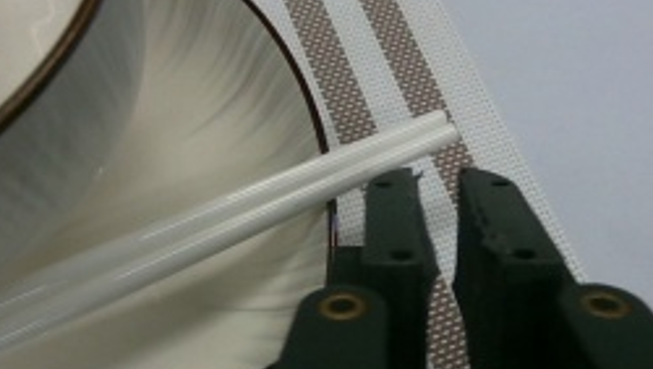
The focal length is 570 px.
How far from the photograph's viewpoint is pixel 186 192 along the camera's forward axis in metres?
0.144

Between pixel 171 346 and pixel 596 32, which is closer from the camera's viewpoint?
pixel 171 346

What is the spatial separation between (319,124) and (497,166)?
61mm

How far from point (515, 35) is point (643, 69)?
43mm

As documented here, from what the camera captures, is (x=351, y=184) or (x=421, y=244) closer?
(x=421, y=244)

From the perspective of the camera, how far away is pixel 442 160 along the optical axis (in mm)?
158

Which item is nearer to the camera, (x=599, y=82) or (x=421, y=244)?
(x=421, y=244)

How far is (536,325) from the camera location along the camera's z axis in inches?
2.92

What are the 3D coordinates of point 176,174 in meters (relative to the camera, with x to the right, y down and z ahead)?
(-0.037, -0.003, 0.146)

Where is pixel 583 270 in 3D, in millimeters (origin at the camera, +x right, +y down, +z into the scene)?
(69, 23, 146)

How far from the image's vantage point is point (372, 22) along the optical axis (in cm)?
17.6

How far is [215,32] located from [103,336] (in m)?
0.075

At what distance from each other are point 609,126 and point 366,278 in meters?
0.122

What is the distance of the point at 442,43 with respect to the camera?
0.173 metres

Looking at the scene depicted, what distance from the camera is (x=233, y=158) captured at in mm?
142

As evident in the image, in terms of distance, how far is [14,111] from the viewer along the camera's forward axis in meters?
0.077

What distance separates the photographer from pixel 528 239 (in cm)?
7.9

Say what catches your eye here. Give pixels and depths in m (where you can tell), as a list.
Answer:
- striped mat [361, 30]: 0.174 m
- bowl [9, 45]
- white chopsticks [228, 221]: 0.111 m
- plate [218, 108]: 0.146 m
